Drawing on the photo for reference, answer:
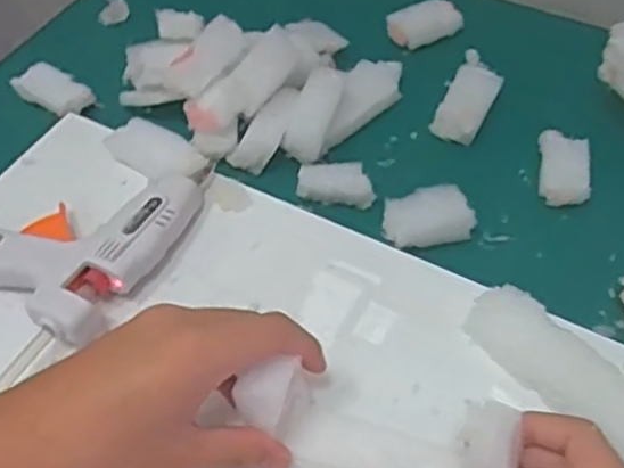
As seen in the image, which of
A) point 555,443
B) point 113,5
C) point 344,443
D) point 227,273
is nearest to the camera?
point 555,443

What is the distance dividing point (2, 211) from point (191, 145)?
4.81 inches

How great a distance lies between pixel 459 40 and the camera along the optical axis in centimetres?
58.9

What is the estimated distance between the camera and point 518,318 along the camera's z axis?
1.335 feet

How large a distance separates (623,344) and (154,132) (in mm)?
305

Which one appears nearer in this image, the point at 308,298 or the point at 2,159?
the point at 308,298

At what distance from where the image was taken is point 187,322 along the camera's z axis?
319mm

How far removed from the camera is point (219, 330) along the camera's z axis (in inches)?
12.66

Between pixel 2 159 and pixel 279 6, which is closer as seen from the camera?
pixel 2 159

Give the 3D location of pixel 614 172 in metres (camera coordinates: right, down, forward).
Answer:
(0.195, -0.040, 0.496)

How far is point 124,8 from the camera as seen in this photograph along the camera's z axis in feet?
2.03

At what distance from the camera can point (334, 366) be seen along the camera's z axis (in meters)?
0.41

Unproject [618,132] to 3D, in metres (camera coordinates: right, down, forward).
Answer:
(0.209, -0.069, 0.523)

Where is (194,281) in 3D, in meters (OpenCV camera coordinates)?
(-0.068, 0.028, 0.445)

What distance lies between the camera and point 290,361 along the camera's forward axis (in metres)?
0.34

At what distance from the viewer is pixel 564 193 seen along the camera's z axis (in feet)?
1.56

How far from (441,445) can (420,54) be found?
0.32 meters

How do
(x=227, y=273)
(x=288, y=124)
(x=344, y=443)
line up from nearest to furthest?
(x=344, y=443) < (x=227, y=273) < (x=288, y=124)

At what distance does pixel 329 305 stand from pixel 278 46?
17.7 centimetres

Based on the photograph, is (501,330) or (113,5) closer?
(501,330)

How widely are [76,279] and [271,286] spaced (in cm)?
10.7

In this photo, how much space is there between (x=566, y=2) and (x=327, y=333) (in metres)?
0.37

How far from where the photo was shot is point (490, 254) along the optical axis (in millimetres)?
461
